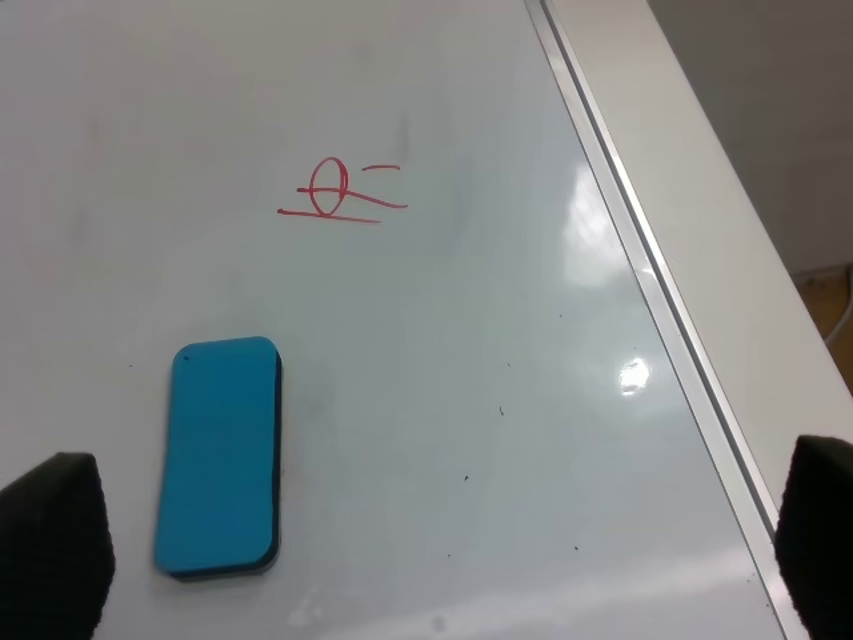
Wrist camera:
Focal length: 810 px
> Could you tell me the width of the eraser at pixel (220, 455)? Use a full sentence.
The span of the eraser at pixel (220, 455) from edge to edge is 52mm.
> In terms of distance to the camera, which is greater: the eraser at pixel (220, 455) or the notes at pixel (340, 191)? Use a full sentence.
Seen from the camera, of the eraser at pixel (220, 455) and the notes at pixel (340, 191) the further one is the notes.
